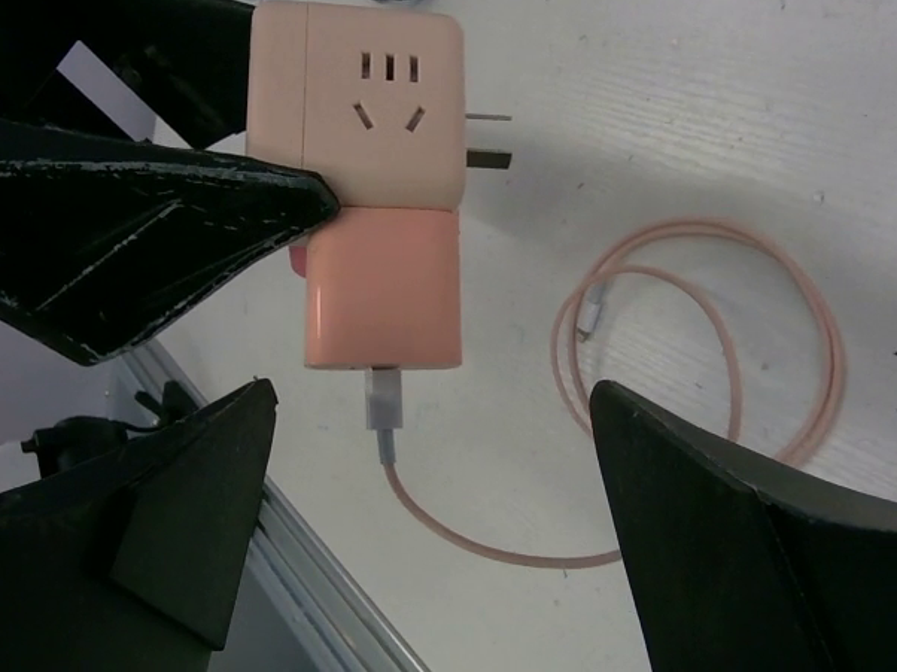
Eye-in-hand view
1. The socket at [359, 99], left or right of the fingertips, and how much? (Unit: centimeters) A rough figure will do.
From here, 2 centimeters left.
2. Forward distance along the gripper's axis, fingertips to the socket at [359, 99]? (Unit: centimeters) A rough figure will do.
6 centimeters or so.
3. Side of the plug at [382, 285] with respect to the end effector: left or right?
The answer is left.
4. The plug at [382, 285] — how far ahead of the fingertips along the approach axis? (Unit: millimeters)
The plug at [382, 285]: 24 millimeters.
